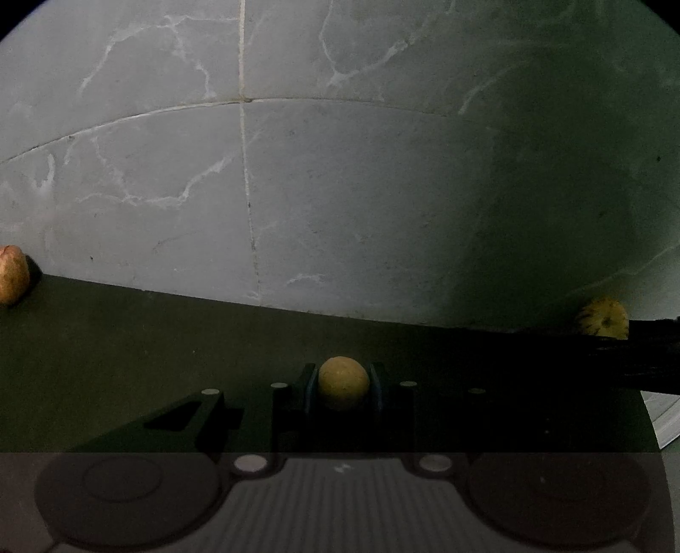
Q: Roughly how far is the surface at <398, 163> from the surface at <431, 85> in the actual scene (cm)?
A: approx 4.6 centimetres
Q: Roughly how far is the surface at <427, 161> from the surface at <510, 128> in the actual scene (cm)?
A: approx 5.0 centimetres
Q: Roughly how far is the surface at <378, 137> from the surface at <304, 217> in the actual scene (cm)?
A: approx 6.4 centimetres
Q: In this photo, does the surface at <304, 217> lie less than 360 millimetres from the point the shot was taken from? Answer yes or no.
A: Yes
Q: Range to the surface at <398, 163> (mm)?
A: Close to 154 millimetres.
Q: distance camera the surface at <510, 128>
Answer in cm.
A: Estimated at 13.1 centimetres.
